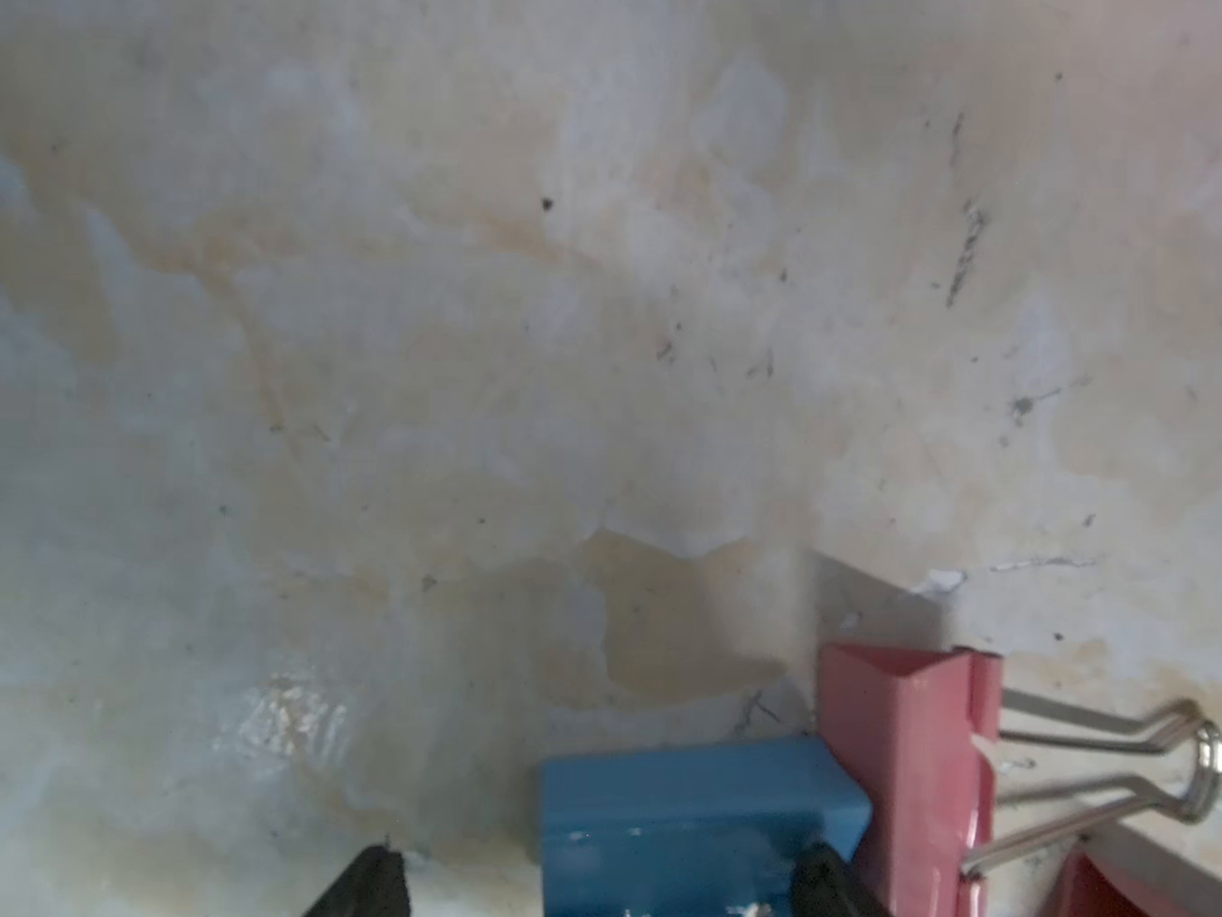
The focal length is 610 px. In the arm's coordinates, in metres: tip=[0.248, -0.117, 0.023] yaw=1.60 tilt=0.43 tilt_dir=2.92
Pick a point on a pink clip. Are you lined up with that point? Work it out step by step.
Pink clip: at (909, 782)
Where the gripper would land: (610, 873)
Gap right in the image ≈ 0.044 m
Gap up in the image ≈ 0.015 m
Image right, in the arm's axes = (cos(yaw), sin(yaw)) = (cos(1.60), sin(1.60)) = (-0.029, 1.000)
Image up, in the arm's axes = (-sin(yaw), cos(yaw)) = (-1.000, -0.029)
Move = gap right × image right + gap up × image up = 0.044 × (-0.029, 1.000) + 0.015 × (-1.000, -0.029) = (-0.016, 0.044) m
Target = tip + move = (0.248, -0.117) + (-0.016, 0.044) = (0.232, -0.073) m
Length of the move = √((-0.016)² + 0.044²) = 0.047 m
Lined up (within 0.02 m)? 0.047 ≥ 0.02, so no
